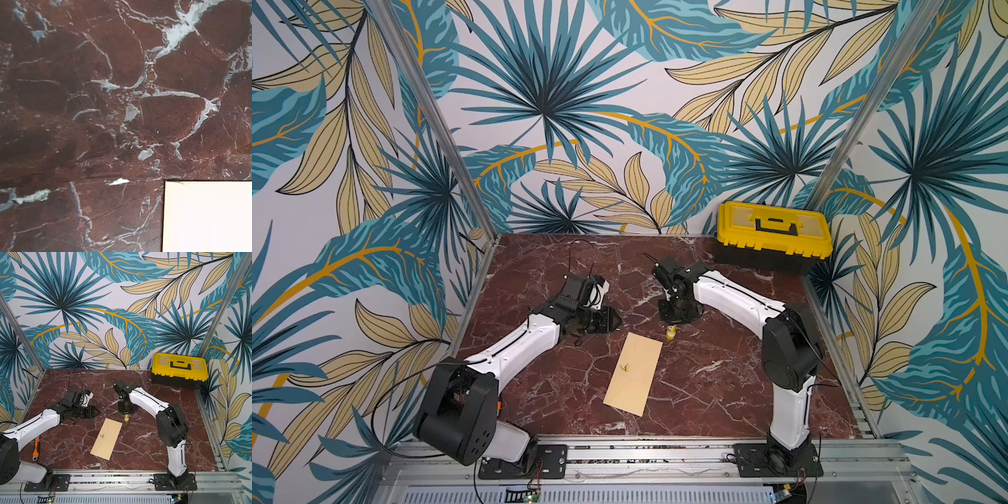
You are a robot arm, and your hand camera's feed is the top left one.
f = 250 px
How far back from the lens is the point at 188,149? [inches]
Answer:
8.2 in
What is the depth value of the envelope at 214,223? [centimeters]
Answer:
20.5 cm
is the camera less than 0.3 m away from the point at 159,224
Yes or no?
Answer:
Yes
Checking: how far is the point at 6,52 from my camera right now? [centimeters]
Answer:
18.7 cm
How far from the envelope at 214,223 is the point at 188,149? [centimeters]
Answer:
6.6 cm
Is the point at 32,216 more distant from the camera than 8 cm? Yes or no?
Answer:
Yes
